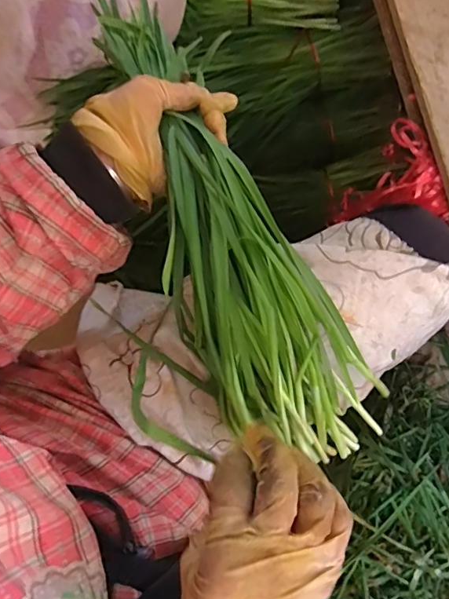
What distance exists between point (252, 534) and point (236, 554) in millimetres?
12

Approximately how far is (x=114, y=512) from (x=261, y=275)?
0.623 feet

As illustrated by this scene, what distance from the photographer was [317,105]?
696 millimetres

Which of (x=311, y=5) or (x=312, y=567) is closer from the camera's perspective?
(x=312, y=567)

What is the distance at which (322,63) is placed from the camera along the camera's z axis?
643mm

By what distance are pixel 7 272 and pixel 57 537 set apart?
163mm

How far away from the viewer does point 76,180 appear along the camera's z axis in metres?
0.329

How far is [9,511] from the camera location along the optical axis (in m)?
0.234

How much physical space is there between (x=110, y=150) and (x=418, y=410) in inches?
23.05

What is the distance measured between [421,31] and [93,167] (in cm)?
34.7

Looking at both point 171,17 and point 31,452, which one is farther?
point 171,17

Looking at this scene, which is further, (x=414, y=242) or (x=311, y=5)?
(x=311, y=5)

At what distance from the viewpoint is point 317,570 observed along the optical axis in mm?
228

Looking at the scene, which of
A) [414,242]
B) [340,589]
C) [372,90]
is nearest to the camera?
[414,242]

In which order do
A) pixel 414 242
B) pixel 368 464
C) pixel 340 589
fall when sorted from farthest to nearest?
pixel 368 464, pixel 340 589, pixel 414 242

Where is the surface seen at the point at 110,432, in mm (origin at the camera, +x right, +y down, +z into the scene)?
(-85, 101, 354)

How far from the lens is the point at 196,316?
32.9 centimetres

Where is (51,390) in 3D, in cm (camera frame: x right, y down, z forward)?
(-13.4, 7.2, 37.3)

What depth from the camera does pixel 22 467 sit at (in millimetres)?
270

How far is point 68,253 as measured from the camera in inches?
12.63

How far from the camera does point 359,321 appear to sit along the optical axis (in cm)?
34.8

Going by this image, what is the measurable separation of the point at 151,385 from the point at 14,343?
0.330 ft

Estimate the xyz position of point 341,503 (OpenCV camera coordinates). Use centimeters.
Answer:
(6.5, 11.2, 24.4)
